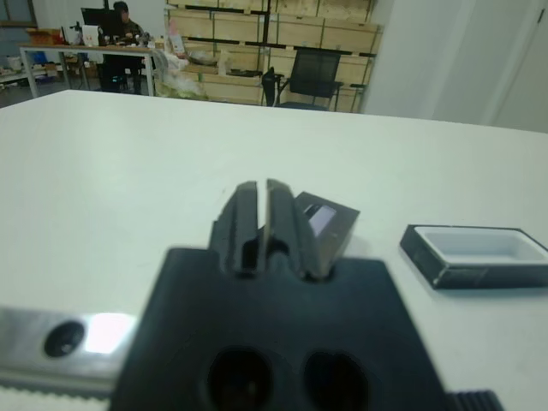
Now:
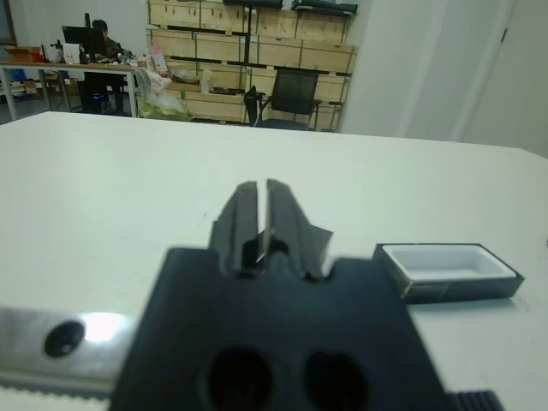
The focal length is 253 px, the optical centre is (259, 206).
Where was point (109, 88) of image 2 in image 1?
[127, 71]
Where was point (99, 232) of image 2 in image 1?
[119, 205]
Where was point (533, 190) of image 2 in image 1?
out of view
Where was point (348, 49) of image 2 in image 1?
[372, 28]
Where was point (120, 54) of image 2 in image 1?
[138, 36]
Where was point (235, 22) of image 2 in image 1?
[254, 1]
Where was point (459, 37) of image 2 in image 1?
[493, 16]
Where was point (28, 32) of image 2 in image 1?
[48, 15]
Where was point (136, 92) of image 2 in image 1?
[154, 75]
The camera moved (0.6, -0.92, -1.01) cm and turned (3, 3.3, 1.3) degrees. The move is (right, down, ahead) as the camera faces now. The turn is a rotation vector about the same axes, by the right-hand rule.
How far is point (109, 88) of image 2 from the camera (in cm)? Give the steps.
Match in image 1: (127, 71)
Lens distortion: small
Corrected for the turn = (127, 71) rotated by (-3, -3.3, -1.3) degrees = (109, 87)
Disparity in y = 87 − 88 = -1 px, too small to triangulate
Depth ≈ 296.4 cm
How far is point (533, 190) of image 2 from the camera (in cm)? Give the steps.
Match in image 1: out of view, so can't triangulate
Depth ≈ 42.8 cm
